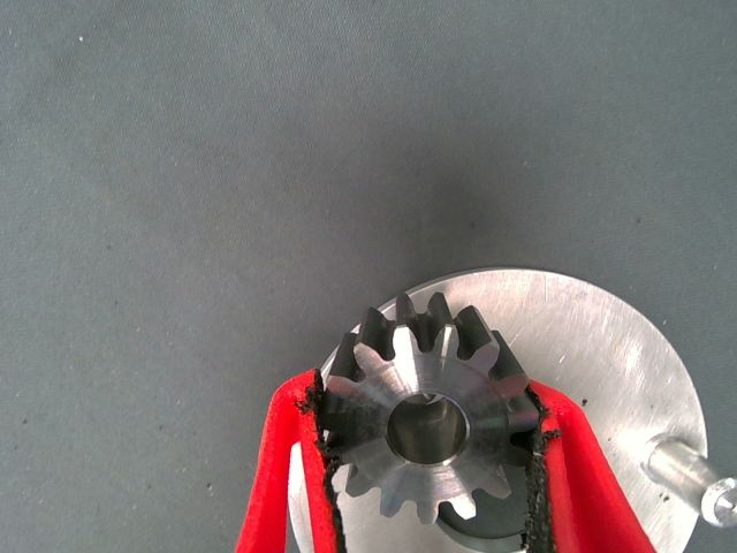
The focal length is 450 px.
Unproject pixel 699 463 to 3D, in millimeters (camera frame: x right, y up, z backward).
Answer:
(89, -50, -122)

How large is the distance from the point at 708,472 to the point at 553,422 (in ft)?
0.243

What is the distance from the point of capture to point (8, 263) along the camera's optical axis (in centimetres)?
12.9

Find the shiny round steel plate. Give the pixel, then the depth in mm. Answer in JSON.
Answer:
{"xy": [599, 346], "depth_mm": 137}

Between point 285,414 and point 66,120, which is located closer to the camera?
point 285,414

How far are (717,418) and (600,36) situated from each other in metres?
0.132

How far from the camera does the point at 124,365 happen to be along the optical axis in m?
0.135

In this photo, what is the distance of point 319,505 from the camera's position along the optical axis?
71 millimetres

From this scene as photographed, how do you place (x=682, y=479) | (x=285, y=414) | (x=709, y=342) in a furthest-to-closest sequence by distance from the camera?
(x=709, y=342) > (x=682, y=479) > (x=285, y=414)

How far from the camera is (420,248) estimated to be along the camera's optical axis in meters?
0.137

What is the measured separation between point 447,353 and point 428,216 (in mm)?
63

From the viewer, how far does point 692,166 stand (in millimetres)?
140

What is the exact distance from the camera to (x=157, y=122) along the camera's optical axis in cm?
12.7

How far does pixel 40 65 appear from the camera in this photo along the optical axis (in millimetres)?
122

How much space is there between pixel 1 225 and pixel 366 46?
0.117 m

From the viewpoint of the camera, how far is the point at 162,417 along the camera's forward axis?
13.8 cm

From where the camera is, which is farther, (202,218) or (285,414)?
(202,218)

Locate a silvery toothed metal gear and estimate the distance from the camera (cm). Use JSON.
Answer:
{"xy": [426, 421], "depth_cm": 8.9}

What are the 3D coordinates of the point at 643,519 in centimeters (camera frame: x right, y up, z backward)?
(8.9, -8.0, -14.8)
